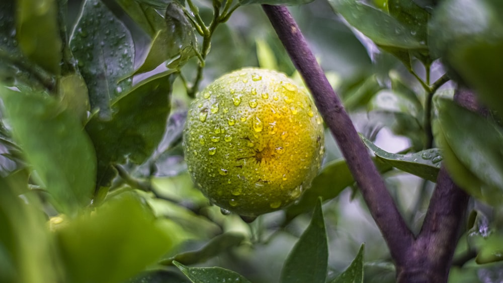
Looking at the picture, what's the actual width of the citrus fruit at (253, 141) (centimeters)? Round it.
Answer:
about 7 cm
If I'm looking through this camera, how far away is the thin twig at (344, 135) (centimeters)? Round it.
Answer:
about 33 cm
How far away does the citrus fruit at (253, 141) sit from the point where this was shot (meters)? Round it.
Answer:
about 0.34 m
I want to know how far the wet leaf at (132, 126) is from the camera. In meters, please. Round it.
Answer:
about 0.33 m
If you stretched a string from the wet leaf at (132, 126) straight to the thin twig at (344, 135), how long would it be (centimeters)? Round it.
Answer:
about 9 cm
